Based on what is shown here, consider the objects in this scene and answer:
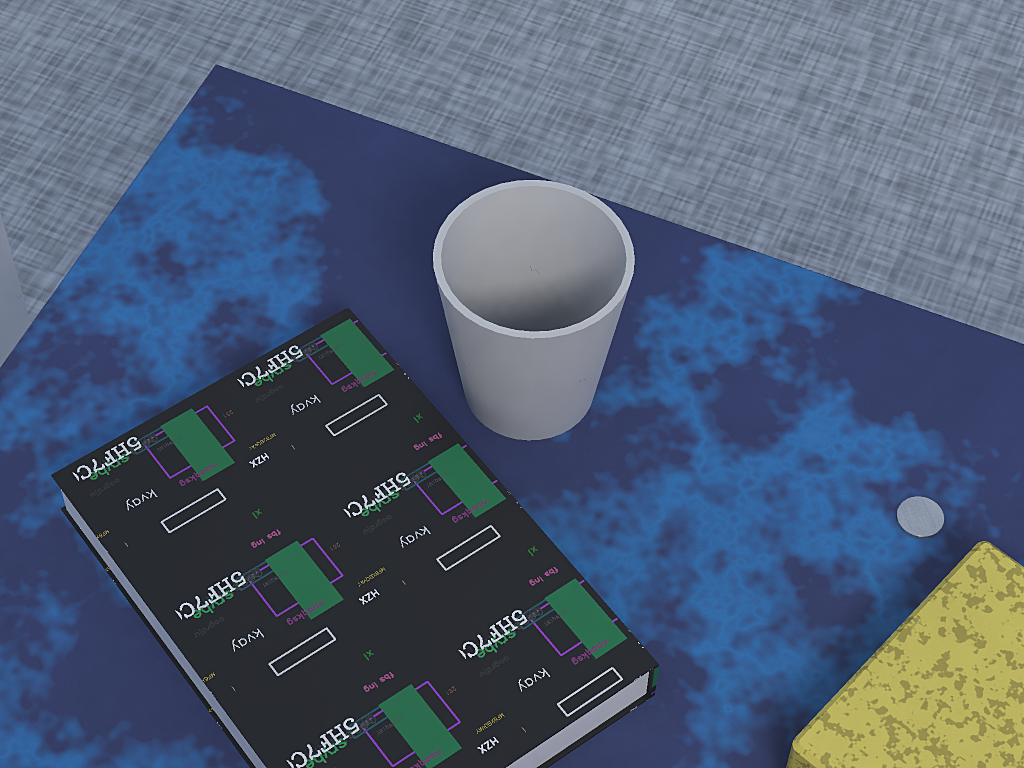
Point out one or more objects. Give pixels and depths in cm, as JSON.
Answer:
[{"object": "coin", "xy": [920, 517], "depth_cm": 84.6}, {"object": "cup", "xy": [532, 284], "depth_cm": 87.1}]

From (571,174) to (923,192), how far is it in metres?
0.28

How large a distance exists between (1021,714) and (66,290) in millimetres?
412

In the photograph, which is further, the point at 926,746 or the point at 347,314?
the point at 347,314

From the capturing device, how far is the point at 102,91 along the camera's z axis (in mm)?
1831

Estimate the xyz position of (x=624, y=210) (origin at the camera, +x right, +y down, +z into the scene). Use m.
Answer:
(0.047, -0.073, 0.934)

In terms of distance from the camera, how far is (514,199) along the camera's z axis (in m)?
0.84

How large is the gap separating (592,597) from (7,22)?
4.030 feet

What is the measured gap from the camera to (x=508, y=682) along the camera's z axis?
2.553 ft

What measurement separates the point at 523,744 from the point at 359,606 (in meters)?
0.08

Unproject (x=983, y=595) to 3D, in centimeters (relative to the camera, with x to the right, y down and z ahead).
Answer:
(16.6, 7.5, 78.6)

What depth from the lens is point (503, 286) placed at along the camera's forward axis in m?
0.87

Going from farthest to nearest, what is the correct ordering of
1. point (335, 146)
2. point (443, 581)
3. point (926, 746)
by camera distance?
point (335, 146) > point (443, 581) > point (926, 746)

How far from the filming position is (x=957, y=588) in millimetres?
788

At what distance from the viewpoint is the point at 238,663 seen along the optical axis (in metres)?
0.78

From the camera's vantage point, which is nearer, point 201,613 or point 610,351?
point 201,613

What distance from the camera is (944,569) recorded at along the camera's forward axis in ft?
2.74

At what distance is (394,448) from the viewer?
83.4cm
